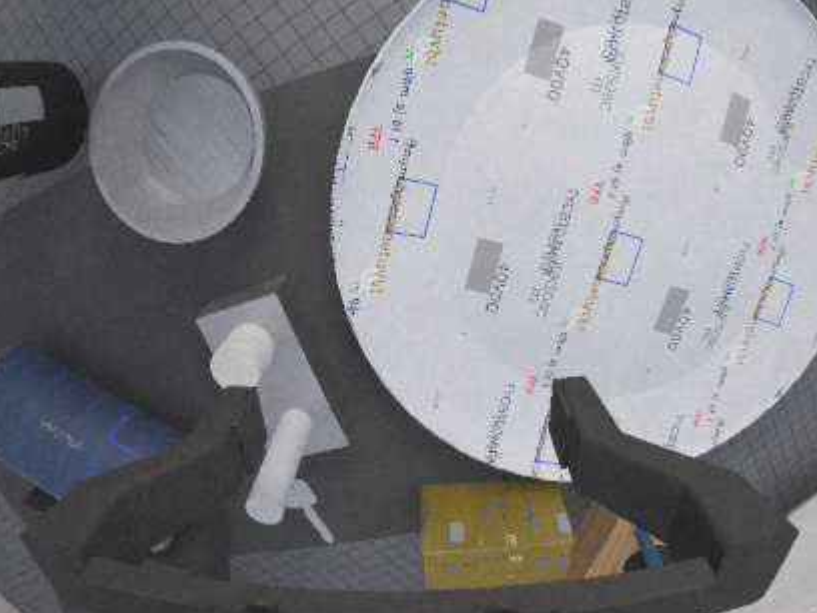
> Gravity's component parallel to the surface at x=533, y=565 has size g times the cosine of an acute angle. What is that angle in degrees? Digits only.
90
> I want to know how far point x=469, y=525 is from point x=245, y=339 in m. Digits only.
0.14
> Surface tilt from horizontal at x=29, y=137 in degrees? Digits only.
90
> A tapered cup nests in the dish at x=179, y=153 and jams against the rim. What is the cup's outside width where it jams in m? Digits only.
0.07
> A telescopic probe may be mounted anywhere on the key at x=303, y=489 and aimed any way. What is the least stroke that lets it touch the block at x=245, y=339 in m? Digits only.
0.03
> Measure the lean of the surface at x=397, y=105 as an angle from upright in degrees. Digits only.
68
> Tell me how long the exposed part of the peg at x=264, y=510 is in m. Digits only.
0.06
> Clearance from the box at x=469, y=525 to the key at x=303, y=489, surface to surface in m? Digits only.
0.06
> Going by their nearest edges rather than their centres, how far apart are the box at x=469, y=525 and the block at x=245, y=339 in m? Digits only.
0.05
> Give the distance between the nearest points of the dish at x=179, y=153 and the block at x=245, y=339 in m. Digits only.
0.03
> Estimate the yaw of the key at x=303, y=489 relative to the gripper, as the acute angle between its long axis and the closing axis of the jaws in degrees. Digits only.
72
